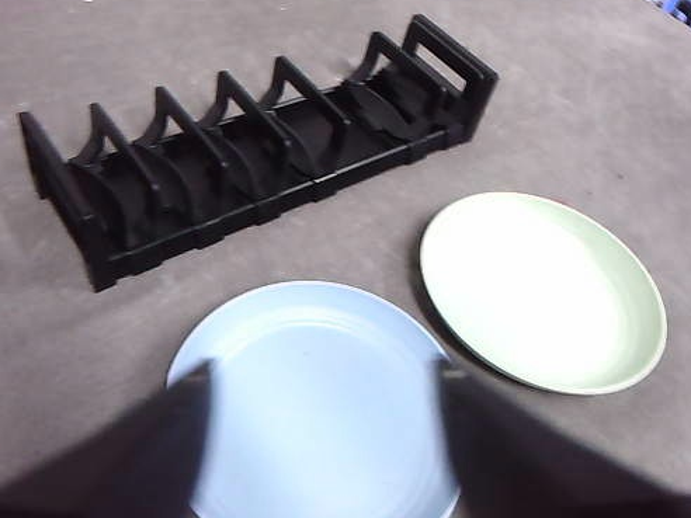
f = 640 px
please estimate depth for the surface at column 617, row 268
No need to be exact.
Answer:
Its depth is about 22 in.
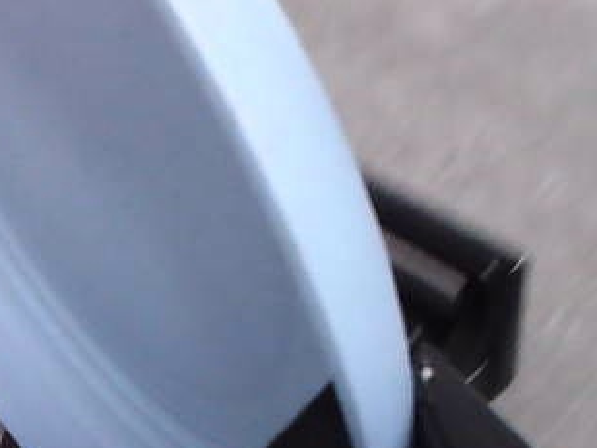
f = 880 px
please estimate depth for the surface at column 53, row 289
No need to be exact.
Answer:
Its depth is about 8 in.
